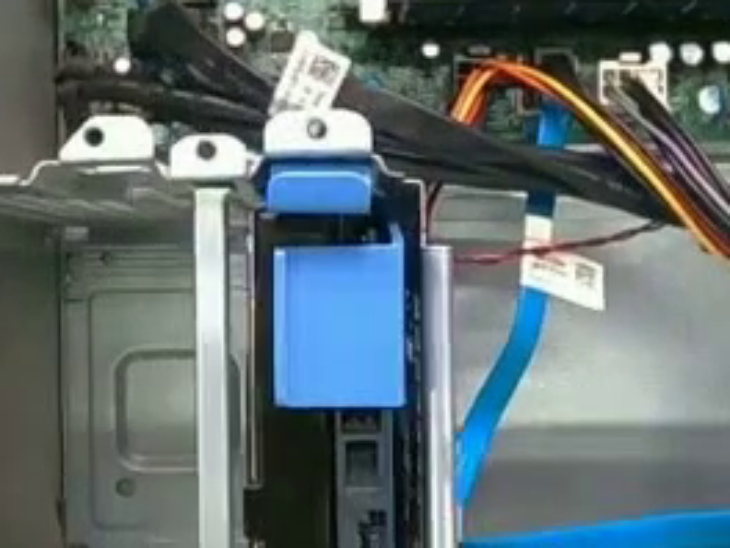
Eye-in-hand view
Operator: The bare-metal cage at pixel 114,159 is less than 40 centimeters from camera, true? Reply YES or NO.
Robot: YES
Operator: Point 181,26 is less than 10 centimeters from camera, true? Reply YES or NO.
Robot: NO
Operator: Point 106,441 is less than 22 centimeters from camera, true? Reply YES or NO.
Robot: NO
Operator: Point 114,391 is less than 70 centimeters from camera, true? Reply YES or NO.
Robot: YES
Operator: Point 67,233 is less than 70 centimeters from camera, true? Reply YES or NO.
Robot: YES
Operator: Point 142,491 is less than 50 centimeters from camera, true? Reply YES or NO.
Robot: YES
